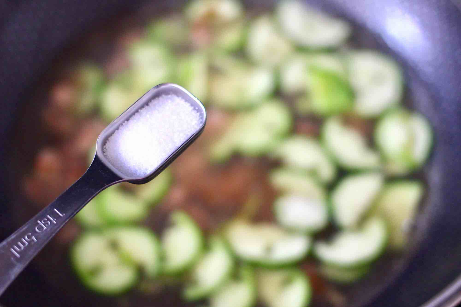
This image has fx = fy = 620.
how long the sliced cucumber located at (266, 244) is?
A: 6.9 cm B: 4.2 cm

B

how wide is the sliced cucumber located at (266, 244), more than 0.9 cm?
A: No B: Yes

B

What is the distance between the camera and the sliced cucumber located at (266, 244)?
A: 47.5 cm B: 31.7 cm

B

